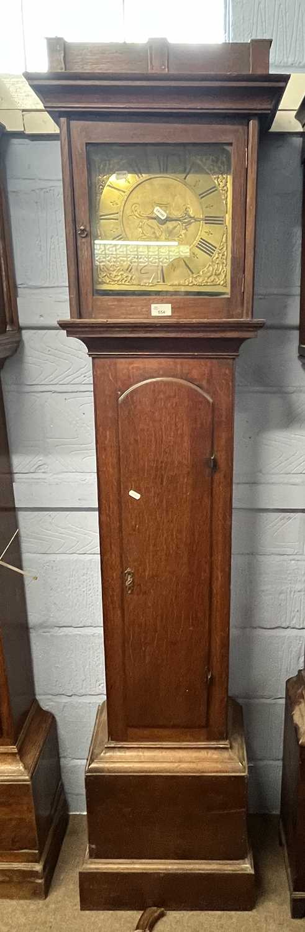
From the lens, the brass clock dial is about 1.78 m away.
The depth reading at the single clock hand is 1.78 m.
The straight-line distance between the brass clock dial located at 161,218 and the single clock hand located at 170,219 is 0.02 m.
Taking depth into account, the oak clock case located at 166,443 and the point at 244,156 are 0.64 m apart.
